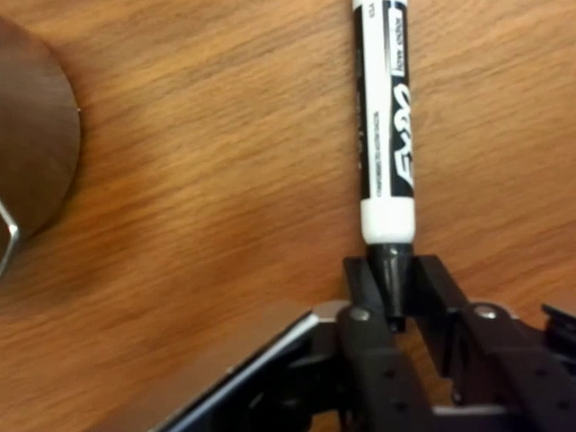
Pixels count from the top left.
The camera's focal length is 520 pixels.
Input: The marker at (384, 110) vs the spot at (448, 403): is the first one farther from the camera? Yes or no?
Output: Yes.
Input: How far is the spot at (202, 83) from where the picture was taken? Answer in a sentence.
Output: It's roughly 19.6 cm from the lens.
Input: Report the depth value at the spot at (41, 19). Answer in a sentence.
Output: The camera is 20.2 cm from the spot at (41, 19).
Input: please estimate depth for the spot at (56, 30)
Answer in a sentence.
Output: It's roughly 20.1 cm from the lens.
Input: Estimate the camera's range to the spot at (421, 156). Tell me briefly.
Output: About 18.8 cm.
